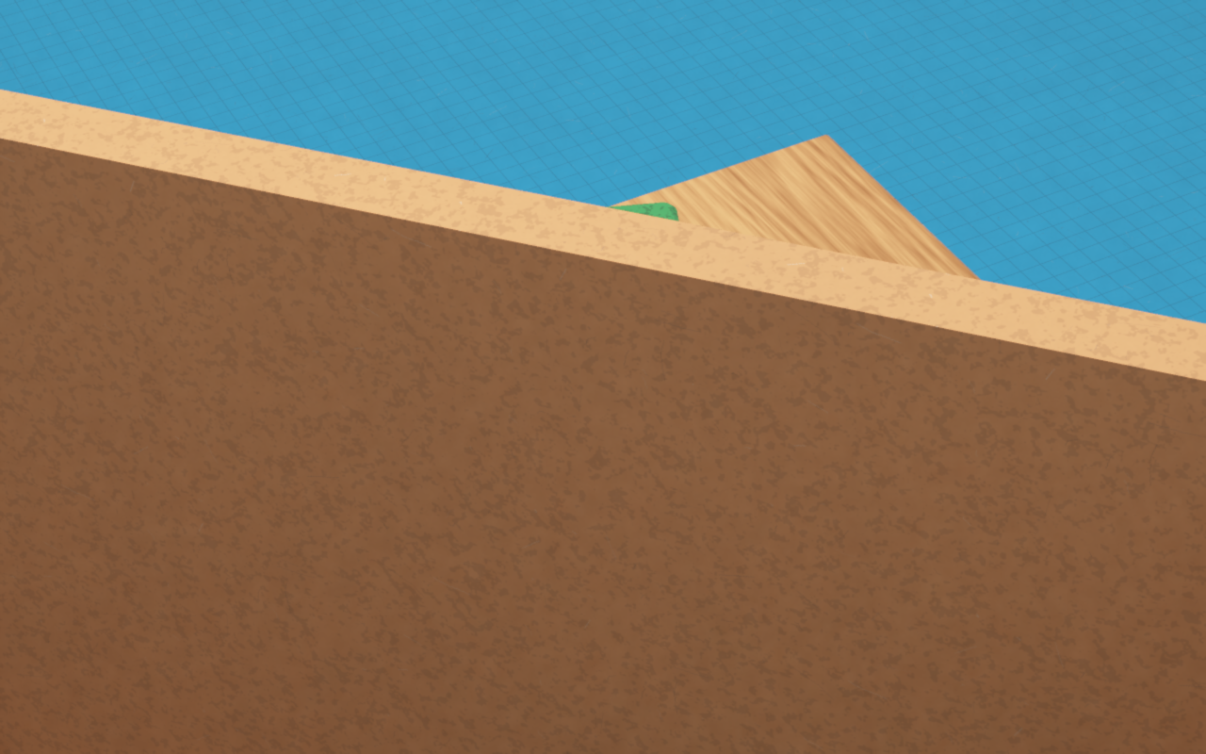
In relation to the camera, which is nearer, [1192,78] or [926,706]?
[926,706]

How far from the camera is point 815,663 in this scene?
32.3cm

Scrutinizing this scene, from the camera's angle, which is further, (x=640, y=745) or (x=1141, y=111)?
(x=1141, y=111)

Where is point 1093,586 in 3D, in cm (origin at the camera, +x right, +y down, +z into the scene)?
(5.8, 2.5, 29.7)

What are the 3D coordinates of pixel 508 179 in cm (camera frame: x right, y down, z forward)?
(-7.3, -15.3, 193.0)

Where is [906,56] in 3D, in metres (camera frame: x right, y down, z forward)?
(0.248, -0.262, 2.039)

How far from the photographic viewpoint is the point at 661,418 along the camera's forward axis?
306 mm

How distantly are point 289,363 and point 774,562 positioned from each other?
68 millimetres

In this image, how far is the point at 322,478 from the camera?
0.337 m

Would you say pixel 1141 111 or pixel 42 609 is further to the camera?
pixel 1141 111

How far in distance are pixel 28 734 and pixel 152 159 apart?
0.421 feet

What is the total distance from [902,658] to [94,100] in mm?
1804

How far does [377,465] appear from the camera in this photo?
0.331 meters

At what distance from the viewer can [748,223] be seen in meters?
0.585

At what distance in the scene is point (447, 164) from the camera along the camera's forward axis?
1949 mm

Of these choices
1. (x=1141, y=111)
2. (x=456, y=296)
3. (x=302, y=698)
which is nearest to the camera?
(x=456, y=296)

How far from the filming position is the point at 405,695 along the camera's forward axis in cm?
35.9

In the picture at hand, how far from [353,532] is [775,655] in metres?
0.061

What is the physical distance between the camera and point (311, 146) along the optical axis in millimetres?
1977

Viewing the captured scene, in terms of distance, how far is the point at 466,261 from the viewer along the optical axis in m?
0.302

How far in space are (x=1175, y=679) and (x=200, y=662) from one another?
148 mm

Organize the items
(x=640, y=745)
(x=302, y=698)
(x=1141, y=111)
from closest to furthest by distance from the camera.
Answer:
(x=640, y=745) < (x=302, y=698) < (x=1141, y=111)

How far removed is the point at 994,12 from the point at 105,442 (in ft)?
5.929
